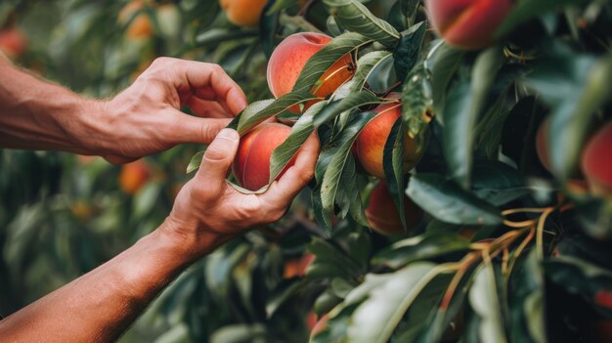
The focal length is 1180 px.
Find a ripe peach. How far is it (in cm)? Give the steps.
Pixel: (296, 61)
Edge pixels: (268, 63), (352, 68)
Size in pixels = sqrt((352 - 268)^2 + (68 - 63)^2) = 84 px
Physical size: about 7.4 cm
Distance from the camera = focal length * physical size / size in pixels = 1180 * 7.4 / 84 = 104.0 cm
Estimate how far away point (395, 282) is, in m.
0.829
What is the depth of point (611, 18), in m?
0.788
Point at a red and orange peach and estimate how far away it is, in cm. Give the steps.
Pixel: (258, 154)
Edge pixels: (242, 186), (276, 123)
Size in pixels = sqrt((276 - 242)^2 + (186 - 123)^2) = 72 px
Physical size: about 6.2 cm
Distance from the camera = focal length * physical size / size in pixels = 1180 * 6.2 / 72 = 101.6 cm
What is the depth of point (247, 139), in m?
1.039
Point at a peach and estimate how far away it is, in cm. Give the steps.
Pixel: (379, 138)
Edge pixels: (377, 177), (392, 93)
Size in pixels = sqrt((392 - 377)^2 + (177 - 93)^2) = 85 px
Physical size: about 7.2 cm
Distance from the camera = focal length * physical size / size in pixels = 1180 * 7.2 / 85 = 100.0 cm
